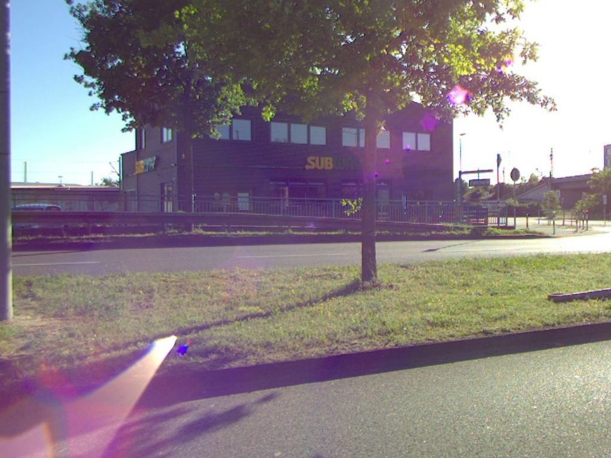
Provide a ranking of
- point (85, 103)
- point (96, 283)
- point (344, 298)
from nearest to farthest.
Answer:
point (344, 298) < point (96, 283) < point (85, 103)

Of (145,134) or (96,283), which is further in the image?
(145,134)

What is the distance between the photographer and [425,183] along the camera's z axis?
35.7 m

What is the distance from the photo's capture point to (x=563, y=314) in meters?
6.62

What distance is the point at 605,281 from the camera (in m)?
9.46

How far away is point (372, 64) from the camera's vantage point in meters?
8.47

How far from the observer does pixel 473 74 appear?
28.7 feet

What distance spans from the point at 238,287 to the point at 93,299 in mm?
1987

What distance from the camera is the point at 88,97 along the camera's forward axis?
55.8ft

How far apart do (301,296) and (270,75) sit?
9.24 ft

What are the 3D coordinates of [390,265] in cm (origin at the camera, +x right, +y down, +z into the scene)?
(162, 65, 1107)

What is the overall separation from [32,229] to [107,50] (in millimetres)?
5781

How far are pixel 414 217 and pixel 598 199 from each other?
54.6m

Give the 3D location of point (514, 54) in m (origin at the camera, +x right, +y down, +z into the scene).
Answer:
(2.52, -2.01, 6.84)

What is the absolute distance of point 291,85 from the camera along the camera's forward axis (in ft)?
26.5

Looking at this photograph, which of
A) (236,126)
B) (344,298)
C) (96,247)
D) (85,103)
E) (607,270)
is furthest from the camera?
(236,126)

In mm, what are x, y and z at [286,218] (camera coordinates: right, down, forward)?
(-565, -334, 18770)

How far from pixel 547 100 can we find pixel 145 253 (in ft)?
29.7

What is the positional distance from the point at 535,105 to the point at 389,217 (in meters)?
11.6

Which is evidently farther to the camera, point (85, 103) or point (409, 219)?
point (409, 219)

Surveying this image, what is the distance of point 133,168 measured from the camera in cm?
3388

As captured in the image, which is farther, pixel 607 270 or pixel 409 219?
pixel 409 219

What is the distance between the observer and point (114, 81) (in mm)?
15685
